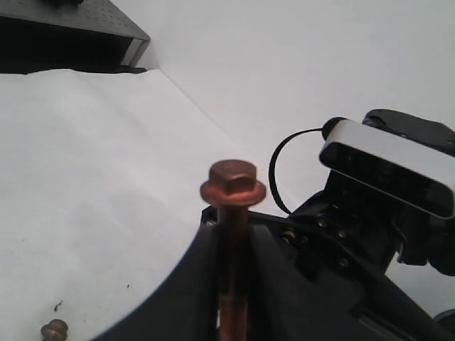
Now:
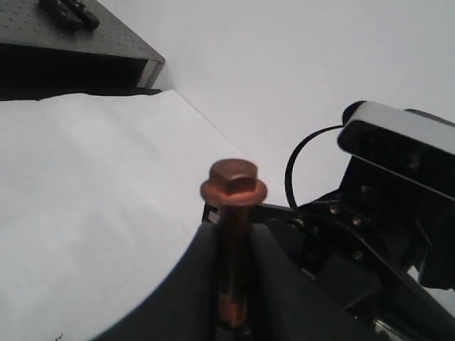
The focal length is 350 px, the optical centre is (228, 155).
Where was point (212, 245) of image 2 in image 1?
on the gripper
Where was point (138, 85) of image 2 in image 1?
[122, 63]
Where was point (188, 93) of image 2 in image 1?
[173, 73]
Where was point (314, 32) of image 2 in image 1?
[301, 18]
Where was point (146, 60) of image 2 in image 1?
[131, 38]
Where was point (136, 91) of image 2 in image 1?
[120, 69]
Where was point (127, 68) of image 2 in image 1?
[112, 45]
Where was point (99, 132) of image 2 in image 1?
[87, 109]
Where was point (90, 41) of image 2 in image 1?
[75, 16]
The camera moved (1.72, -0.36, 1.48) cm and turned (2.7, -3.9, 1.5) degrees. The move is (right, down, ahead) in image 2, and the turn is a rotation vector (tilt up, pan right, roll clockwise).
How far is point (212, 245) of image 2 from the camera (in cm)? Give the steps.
Same point in image 1: it moves with the camera, so can't triangulate
Depth by eye ~ 9.9 cm
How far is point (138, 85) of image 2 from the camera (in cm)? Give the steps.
Same point in image 1: (122, 63)
Lens distortion: small
With the camera's turn undone = (122, 63) rotated by (-2.7, 3.9, -1.5) degrees = (146, 84)
Shift in x = 146 - 138 = 8 px, too small to triangulate
Depth by eye ~ 80.9 cm
